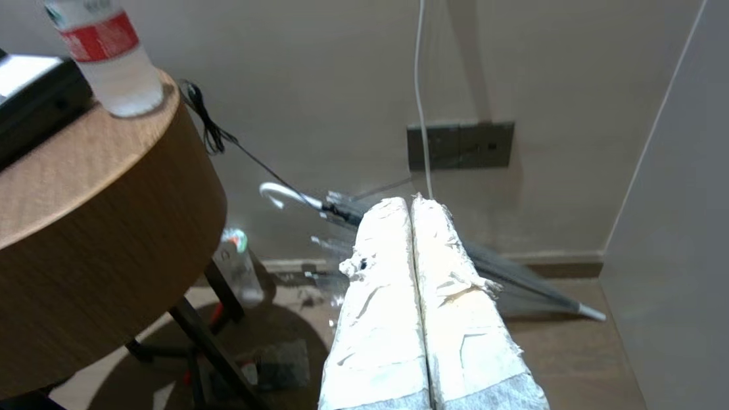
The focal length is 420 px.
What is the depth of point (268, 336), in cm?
94.7
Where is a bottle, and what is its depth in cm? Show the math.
Position in the image: (91, 20)
Endpoints: (78, 65), (136, 33)
Span in pixels = sqrt((136 - 78)^2 + (65 - 33)^2) = 66 px
Actual span ≈ 6.4 cm
Distance = focal length * actual span / span in pixels = 420 * 6.4 / 66 = 40.7 cm
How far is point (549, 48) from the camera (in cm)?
60.2
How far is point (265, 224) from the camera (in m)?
0.922
